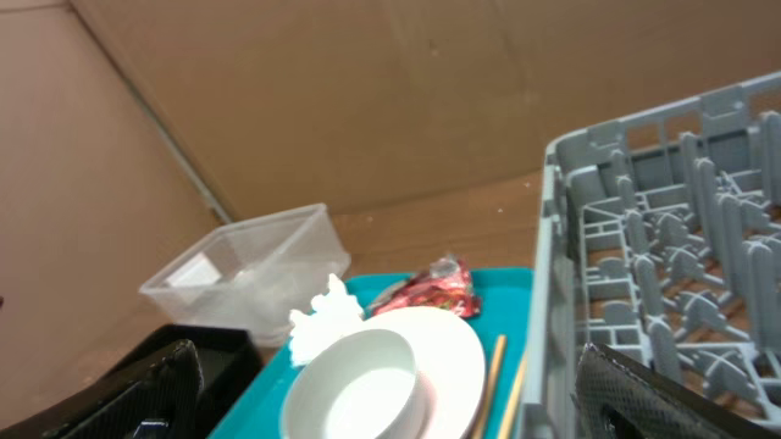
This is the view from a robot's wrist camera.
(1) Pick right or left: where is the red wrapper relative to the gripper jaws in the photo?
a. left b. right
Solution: b
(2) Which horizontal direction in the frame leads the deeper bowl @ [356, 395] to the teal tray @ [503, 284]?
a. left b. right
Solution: b
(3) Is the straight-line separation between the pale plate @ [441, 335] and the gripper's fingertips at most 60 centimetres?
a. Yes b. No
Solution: a
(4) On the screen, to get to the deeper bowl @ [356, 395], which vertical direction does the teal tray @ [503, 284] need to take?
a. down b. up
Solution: a
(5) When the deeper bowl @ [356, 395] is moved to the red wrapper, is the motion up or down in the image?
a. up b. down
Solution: a
